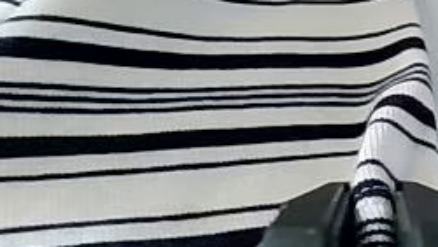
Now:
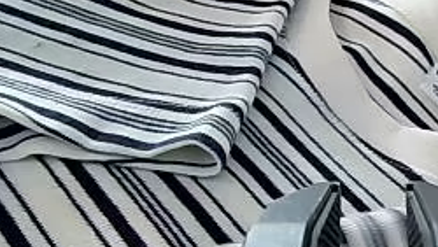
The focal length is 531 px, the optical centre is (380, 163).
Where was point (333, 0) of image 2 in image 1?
out of view
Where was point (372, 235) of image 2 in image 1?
moved
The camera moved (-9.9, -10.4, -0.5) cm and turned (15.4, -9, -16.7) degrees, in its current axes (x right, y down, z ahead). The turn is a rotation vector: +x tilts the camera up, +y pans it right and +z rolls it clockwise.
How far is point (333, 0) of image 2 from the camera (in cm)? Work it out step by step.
Same point in image 1: out of view, so can't triangulate
Depth by eye: about 20.2 cm
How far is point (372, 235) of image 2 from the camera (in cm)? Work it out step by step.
Same point in image 1: it moved, so can't triangulate
Depth by eye: about 12.6 cm
